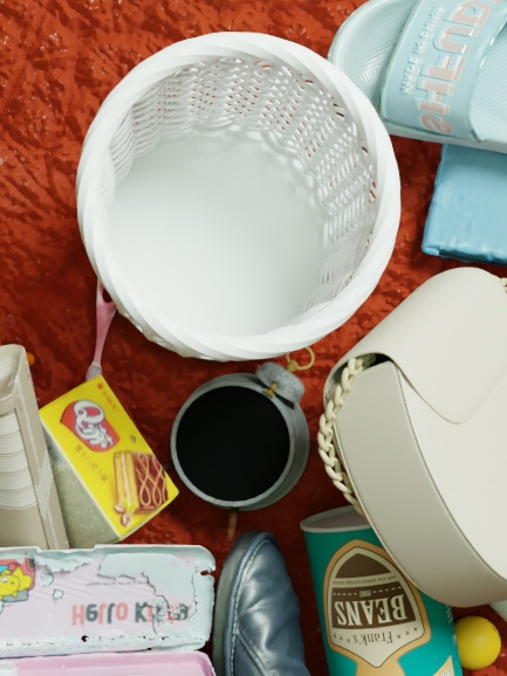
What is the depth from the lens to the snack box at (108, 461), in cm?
77.3
